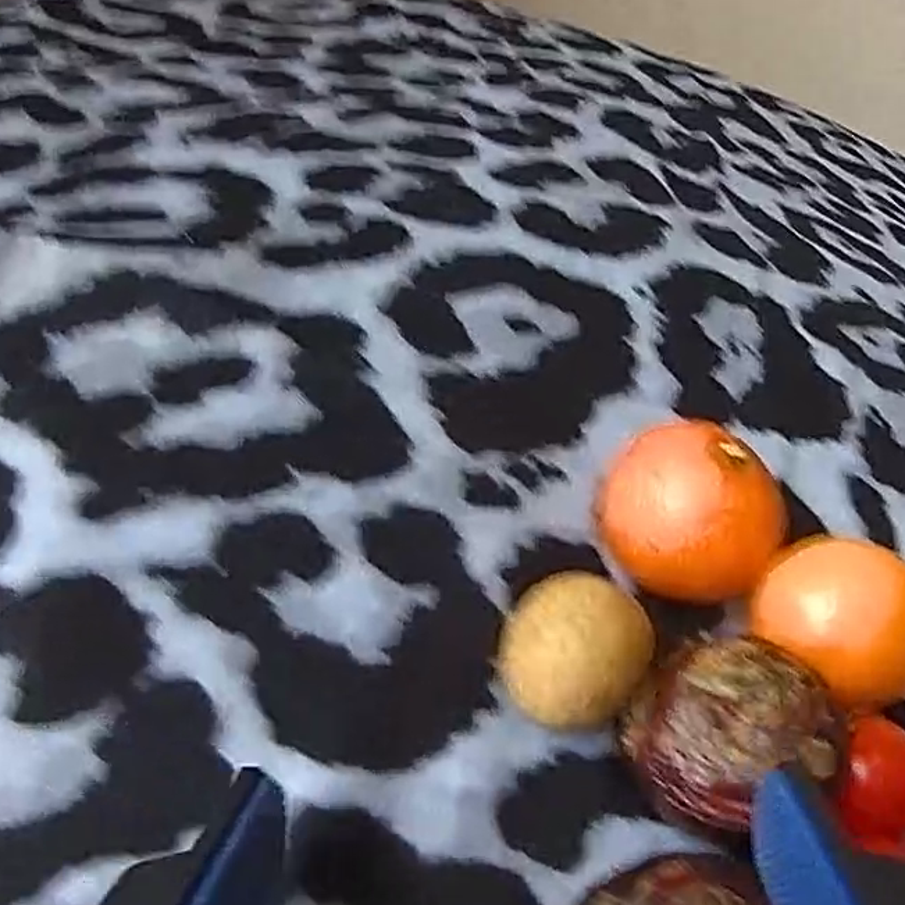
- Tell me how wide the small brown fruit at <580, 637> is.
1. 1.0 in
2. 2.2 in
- 1
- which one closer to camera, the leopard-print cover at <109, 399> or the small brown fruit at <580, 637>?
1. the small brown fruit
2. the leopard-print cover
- 1
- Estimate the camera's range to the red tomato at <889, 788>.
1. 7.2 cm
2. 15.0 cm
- 2
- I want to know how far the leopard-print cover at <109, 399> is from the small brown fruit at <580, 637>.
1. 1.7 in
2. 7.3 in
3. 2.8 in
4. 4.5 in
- 4
